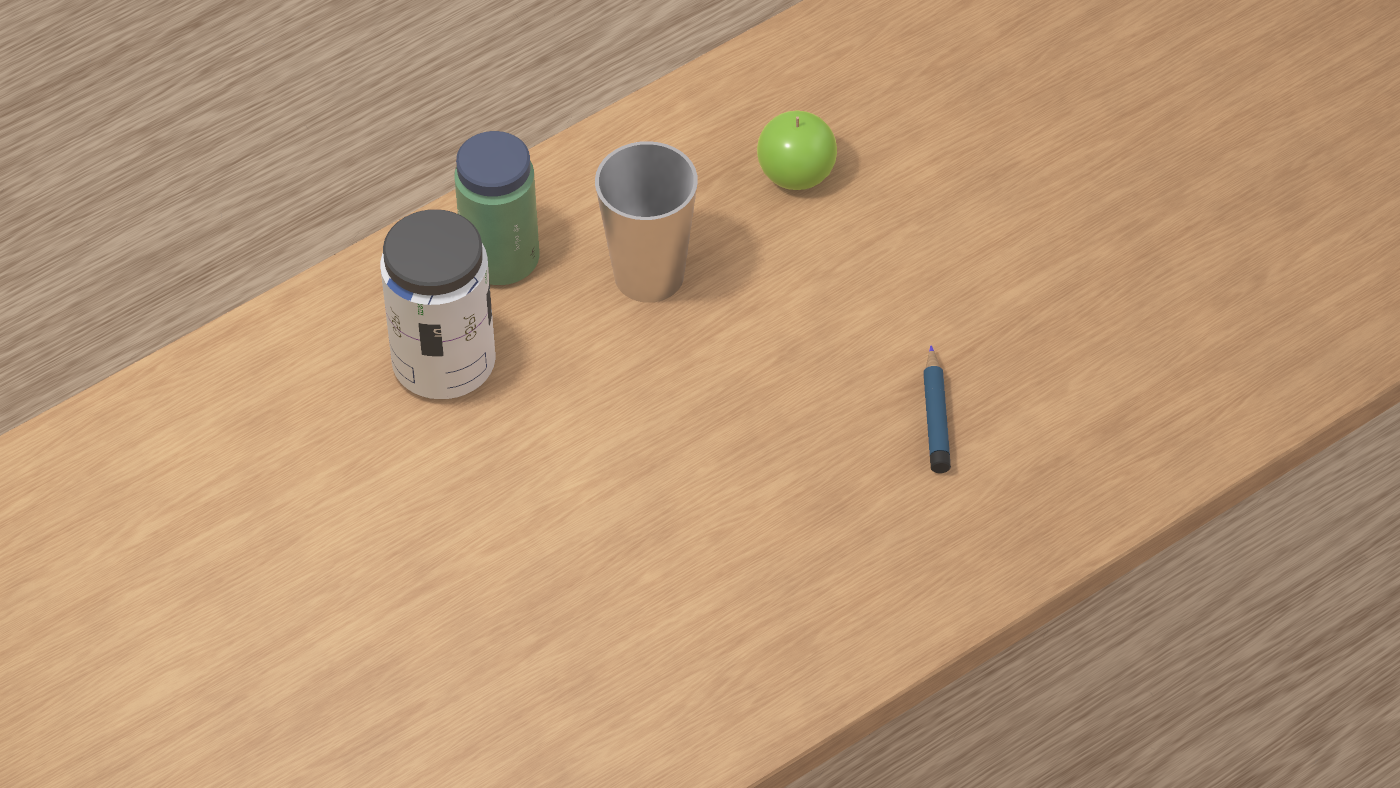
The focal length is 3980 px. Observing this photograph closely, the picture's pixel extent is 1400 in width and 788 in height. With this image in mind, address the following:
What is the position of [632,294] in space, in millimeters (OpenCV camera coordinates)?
(-52, -77, 3077)

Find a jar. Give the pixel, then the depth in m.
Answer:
[438,304], 2.927 m

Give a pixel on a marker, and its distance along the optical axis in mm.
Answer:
(936,415), 2994 mm

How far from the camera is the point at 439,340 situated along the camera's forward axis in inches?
116.59

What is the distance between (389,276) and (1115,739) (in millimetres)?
1004

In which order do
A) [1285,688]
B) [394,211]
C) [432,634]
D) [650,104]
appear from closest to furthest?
1. [432,634]
2. [650,104]
3. [1285,688]
4. [394,211]

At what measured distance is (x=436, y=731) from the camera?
2847mm

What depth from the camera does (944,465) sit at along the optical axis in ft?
9.748

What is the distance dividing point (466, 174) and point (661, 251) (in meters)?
0.159

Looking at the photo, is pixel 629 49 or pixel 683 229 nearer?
pixel 683 229

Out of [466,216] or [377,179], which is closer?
[466,216]

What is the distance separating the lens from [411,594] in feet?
9.576

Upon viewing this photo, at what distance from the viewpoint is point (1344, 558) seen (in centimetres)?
374.6

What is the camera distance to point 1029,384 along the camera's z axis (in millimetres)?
3030

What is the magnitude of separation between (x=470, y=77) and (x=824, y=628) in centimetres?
136.1

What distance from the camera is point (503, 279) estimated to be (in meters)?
3.080

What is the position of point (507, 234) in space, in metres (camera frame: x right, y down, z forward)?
(-0.147, -0.122, 3.038)

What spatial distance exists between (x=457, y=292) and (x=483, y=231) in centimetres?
11.8

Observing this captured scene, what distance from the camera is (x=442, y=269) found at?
9.584 ft
